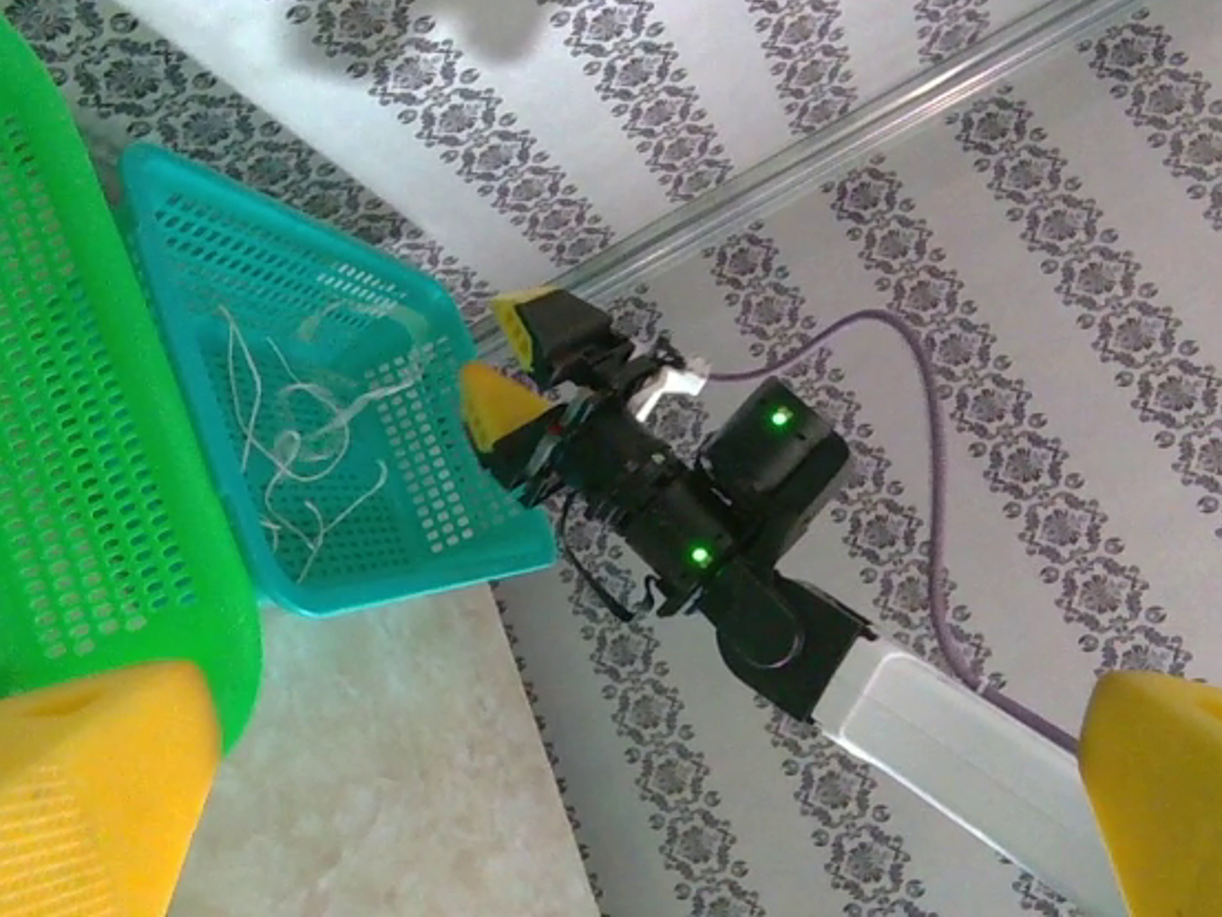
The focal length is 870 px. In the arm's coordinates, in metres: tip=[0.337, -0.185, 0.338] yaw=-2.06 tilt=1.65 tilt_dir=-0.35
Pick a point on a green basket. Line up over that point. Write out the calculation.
Green basket: pixel (91, 546)
Spot straight below the gripper: left of the picture
Error right in the picture: about -0.021 m (as if seen from straight overhead; perspective puts the point's pixel right of the landing spot)
Error up in the picture: about 0.254 m
Picture right, in the arm's axes = (cos(yaw), sin(yaw)) = (cos(-2.06), sin(-2.06)) = (-0.470, -0.883)
Picture up, in the arm's axes = (-sin(yaw), cos(yaw)) = (0.883, -0.470)
Move = error right * picture right + error up * picture up = -0.021 * (-0.470, -0.883) + 0.254 * (0.883, -0.470) = (0.234, -0.101) m
Target = tip + move = (0.337, -0.185) + (0.234, -0.101) = (0.571, -0.286) m
Length of the move = sqrt(0.234^2 + (-0.101)^2) = 0.255 m
Lined up already (within 0.02 m)? 0.255 >= 0.02, so no
